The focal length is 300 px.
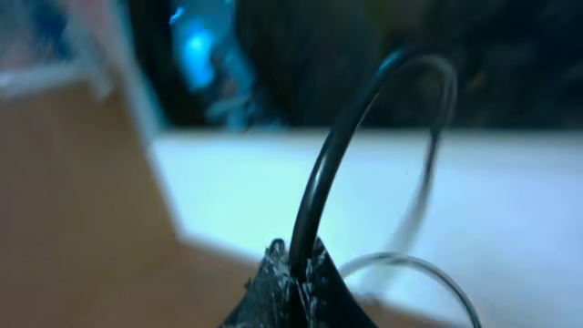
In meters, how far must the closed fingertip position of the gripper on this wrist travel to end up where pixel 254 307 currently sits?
0.04

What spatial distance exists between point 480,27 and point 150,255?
1066 mm

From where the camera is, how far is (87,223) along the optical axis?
2.719 feet

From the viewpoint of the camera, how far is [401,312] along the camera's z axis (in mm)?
628

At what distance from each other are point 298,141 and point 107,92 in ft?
2.01

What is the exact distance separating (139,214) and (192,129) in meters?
0.33

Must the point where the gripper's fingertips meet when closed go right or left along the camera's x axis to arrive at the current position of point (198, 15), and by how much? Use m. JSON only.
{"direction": "left", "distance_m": 0.226}

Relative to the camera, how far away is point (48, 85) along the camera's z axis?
748 mm

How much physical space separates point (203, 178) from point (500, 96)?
694 mm

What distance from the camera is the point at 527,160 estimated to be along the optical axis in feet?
1.33

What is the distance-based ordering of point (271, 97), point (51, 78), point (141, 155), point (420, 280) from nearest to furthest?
point (420, 280) < point (271, 97) < point (51, 78) < point (141, 155)

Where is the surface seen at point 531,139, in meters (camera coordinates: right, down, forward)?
(0.348, -0.033, 0.420)

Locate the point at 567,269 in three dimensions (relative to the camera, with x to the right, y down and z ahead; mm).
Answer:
(404, 155, 426)

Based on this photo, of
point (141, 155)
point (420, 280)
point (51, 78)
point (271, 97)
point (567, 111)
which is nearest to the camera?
point (567, 111)

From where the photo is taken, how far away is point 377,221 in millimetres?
570

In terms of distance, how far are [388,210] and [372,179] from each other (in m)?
0.06

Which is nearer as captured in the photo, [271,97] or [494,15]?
[494,15]

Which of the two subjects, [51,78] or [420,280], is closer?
[420,280]

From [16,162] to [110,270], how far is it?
39.3 centimetres

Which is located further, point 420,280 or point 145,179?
point 145,179

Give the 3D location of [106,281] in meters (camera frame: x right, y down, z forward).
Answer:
(-0.548, 0.355, 0.879)

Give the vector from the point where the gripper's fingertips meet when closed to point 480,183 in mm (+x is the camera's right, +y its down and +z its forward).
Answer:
(291, -3, 350)

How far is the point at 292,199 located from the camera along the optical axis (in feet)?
2.20

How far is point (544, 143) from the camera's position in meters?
0.40

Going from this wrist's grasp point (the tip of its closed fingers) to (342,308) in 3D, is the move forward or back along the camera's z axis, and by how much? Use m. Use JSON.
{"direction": "back", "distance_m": 0.038}

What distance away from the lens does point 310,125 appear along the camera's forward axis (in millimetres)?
675

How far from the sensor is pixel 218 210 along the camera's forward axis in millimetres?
846
